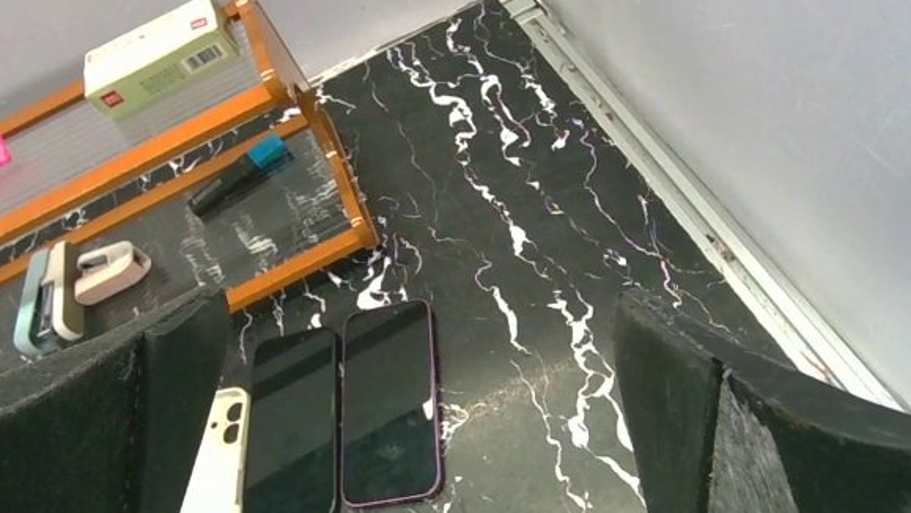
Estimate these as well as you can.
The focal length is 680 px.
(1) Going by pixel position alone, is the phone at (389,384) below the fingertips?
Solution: Yes.
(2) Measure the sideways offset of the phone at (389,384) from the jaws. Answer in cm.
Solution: Estimate: 3.6 cm left.
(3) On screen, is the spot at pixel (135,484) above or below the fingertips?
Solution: The spot at pixel (135,484) appears below the fingertips in the image.
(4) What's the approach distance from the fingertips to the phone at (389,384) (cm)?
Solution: Still 14.8 cm.
